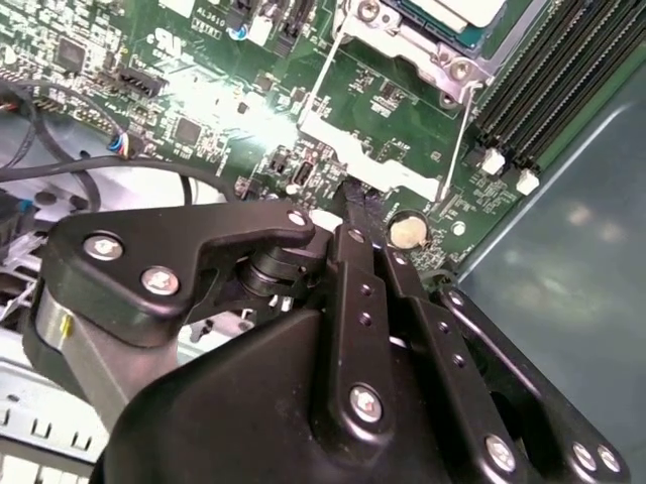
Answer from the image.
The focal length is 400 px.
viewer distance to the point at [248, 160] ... 201 millimetres
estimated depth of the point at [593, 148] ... 178 millimetres
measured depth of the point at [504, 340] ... 109 millimetres
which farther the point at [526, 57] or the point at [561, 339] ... the point at [561, 339]
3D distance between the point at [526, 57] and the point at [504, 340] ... 127 millimetres
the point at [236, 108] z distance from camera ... 188 millimetres
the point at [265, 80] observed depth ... 180 millimetres
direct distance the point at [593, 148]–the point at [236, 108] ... 163 millimetres
